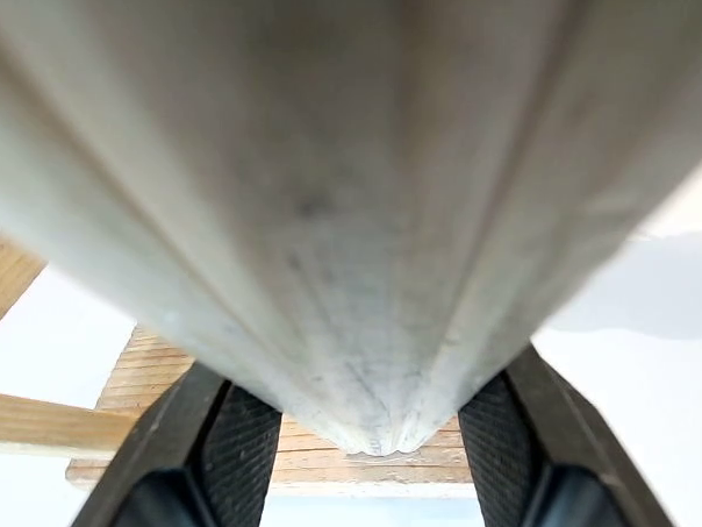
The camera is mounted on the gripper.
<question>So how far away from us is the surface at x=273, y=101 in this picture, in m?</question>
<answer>0.034 m</answer>
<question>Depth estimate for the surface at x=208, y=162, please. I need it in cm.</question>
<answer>3.8 cm</answer>
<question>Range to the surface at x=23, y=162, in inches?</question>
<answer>1.5 in</answer>
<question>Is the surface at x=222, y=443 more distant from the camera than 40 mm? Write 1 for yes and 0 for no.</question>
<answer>1</answer>
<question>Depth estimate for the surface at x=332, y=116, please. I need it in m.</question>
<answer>0.035 m</answer>
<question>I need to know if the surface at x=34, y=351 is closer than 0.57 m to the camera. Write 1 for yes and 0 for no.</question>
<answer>1</answer>
